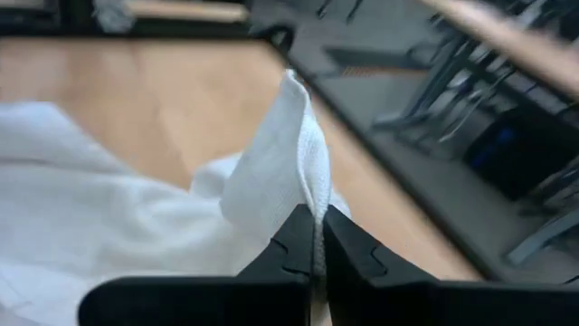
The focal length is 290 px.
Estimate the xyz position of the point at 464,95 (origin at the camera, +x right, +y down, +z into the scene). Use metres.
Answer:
(1.508, -0.594, 2.519)

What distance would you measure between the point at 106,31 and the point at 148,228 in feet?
1.471

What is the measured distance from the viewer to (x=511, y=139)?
196.4 centimetres

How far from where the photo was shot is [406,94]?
2.755 meters

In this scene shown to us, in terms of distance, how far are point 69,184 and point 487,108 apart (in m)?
2.803

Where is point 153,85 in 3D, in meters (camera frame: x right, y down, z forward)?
(-0.228, -0.130, 0.484)

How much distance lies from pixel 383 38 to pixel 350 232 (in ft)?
13.329

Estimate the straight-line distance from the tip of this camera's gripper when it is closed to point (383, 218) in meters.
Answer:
0.353

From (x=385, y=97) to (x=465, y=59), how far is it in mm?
657

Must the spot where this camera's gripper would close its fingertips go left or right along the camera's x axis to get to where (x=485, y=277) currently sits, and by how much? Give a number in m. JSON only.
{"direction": "right", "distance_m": 0.259}

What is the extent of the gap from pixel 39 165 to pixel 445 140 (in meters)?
2.570

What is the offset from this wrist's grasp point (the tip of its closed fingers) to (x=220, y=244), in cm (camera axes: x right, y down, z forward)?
(-7.8, 5.9, 17.2)

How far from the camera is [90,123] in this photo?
39.4 cm

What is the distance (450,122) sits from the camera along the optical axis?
259.4 centimetres

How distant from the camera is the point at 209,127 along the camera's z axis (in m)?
0.455

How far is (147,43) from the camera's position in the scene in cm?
56.6

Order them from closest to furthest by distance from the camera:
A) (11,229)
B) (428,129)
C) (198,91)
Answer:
1. (11,229)
2. (198,91)
3. (428,129)

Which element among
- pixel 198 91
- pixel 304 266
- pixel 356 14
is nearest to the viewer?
pixel 304 266

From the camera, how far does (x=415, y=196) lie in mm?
472

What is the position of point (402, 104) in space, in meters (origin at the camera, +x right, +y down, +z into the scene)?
(0.992, -0.529, 2.596)

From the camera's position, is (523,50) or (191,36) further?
(523,50)

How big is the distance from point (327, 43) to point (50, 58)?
2892 mm

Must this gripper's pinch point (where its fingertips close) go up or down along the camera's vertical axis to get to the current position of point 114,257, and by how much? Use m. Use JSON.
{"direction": "down", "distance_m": 0.068}

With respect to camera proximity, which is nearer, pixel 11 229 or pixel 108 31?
pixel 11 229

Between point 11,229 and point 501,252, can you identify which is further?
point 501,252

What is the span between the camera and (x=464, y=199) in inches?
75.35

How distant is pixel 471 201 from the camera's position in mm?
1921
